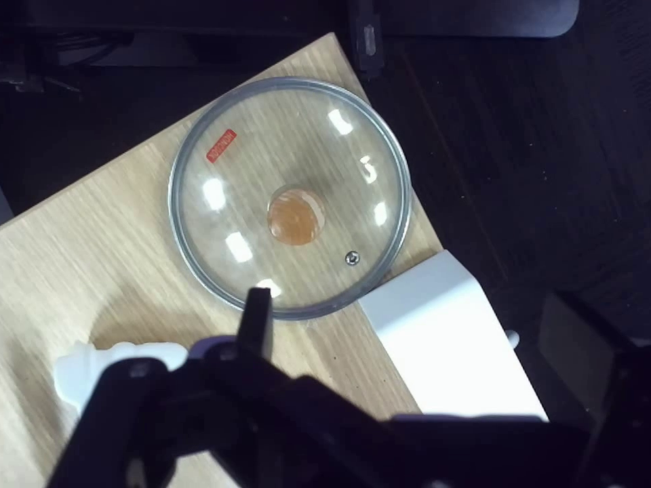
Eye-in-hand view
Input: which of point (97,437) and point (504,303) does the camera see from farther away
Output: point (504,303)
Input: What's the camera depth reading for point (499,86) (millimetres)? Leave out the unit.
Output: 1235
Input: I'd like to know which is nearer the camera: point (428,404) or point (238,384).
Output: point (238,384)
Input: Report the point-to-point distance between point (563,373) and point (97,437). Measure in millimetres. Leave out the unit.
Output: 127
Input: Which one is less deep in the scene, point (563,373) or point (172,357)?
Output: point (563,373)
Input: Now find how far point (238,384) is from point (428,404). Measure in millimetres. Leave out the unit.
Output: 286
